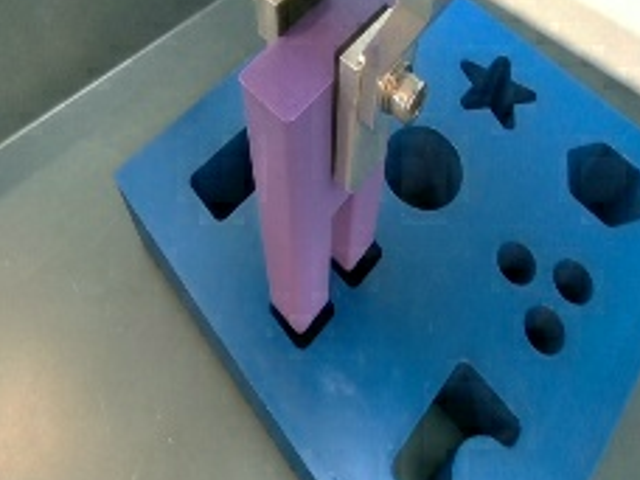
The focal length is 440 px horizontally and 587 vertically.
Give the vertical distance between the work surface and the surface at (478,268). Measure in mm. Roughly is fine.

49 millimetres

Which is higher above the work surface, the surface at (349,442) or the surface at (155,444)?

the surface at (349,442)

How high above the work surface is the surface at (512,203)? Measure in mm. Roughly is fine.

49 millimetres

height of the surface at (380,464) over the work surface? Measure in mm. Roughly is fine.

49 millimetres

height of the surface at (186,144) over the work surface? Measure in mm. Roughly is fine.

50 millimetres

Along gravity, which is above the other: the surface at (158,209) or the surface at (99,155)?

the surface at (158,209)

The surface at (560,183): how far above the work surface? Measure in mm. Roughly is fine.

49 millimetres

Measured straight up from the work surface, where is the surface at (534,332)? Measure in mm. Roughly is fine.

35 millimetres

